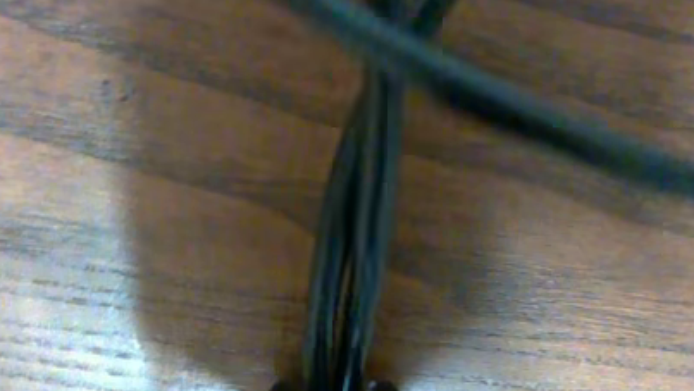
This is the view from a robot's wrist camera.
- the spot at pixel <109, 384> depth value (millimeters): 94
- the spot at pixel <166, 197> z distance from camera (millimeters): 86
- depth reading for the spot at pixel <266, 359> (millimeters): 94
